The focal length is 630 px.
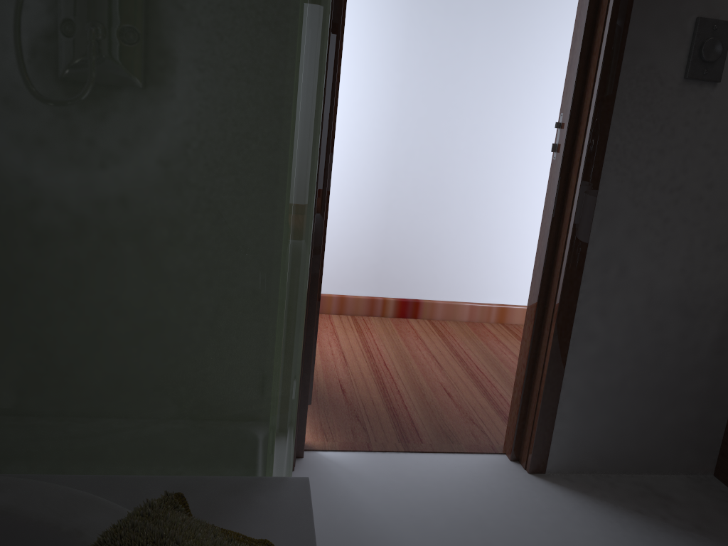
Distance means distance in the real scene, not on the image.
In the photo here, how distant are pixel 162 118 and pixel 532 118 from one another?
2.79 m

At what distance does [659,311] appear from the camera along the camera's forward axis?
195cm

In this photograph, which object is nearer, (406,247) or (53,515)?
(53,515)

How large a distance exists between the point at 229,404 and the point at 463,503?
1.05m

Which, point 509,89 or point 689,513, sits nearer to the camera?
point 689,513

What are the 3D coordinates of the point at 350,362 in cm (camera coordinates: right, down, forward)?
(-6, 40, 278)

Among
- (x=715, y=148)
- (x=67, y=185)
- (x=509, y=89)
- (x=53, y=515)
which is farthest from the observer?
(x=509, y=89)

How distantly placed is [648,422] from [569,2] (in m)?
2.23

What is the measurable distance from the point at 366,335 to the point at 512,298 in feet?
3.12

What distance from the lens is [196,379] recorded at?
39.6 inches

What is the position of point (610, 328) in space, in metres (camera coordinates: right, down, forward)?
(0.76, 0.17, 1.94)

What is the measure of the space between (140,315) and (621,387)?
158 centimetres

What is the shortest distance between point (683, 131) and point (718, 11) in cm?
33

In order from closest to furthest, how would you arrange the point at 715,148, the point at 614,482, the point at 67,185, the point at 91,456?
the point at 67,185, the point at 91,456, the point at 715,148, the point at 614,482

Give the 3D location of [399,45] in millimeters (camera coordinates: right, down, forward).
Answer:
(177, -1142, 3169)

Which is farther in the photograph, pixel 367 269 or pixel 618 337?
pixel 367 269

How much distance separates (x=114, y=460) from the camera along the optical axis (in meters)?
1.02

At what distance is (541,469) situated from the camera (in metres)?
2.03

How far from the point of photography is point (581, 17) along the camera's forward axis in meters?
1.80

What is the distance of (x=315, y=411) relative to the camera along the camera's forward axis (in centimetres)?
229

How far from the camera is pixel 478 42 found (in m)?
3.22

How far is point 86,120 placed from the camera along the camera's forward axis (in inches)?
35.0

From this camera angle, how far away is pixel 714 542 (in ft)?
5.79
